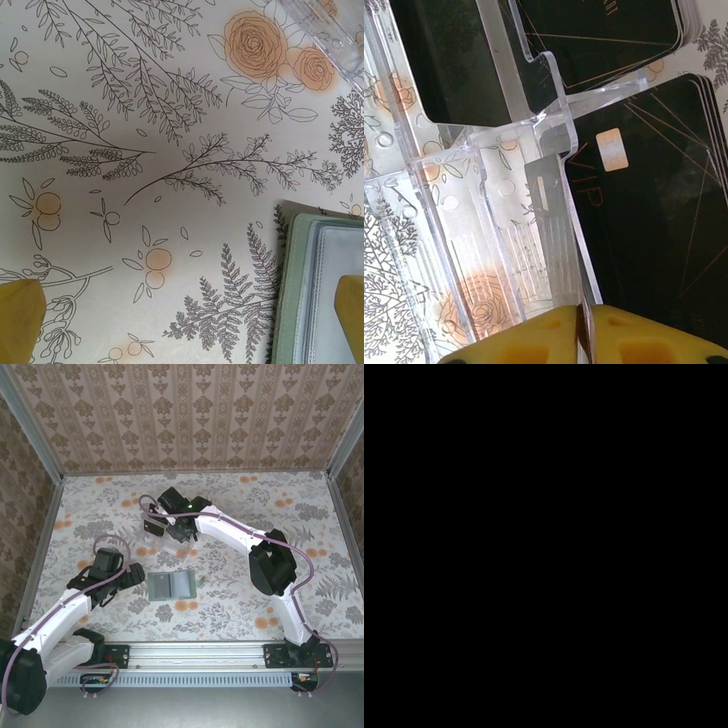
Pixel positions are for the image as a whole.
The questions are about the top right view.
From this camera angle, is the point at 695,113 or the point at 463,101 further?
the point at 463,101

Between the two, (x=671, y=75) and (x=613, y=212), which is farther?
(x=671, y=75)

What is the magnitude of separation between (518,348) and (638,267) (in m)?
0.040

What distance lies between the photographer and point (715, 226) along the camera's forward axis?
75 millimetres

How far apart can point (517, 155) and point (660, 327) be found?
0.123 m

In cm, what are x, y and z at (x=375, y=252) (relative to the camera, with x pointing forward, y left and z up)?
(17.1, 8.3, -3.4)

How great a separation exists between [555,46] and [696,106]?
1.68 inches

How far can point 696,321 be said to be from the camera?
0.084m

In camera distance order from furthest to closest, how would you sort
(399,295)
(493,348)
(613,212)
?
1. (399,295)
2. (613,212)
3. (493,348)

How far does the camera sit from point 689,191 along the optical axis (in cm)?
7.8

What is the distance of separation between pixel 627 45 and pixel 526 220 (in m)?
0.118

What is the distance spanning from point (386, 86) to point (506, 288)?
4.59 inches

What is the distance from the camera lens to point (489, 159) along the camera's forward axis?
17.7 cm

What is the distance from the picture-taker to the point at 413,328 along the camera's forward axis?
17.4 cm

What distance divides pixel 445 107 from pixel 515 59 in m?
0.025

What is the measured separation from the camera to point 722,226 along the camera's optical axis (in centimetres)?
7.4

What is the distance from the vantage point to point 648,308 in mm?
93

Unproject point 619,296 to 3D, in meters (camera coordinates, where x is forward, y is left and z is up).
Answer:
(0.100, -0.022, -0.035)

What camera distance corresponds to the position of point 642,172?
0.085m

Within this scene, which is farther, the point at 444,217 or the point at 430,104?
the point at 444,217

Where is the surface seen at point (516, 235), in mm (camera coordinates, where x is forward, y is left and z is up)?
(179, 15, -28)

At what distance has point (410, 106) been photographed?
0.173 m

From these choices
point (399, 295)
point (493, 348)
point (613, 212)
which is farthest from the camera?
point (399, 295)
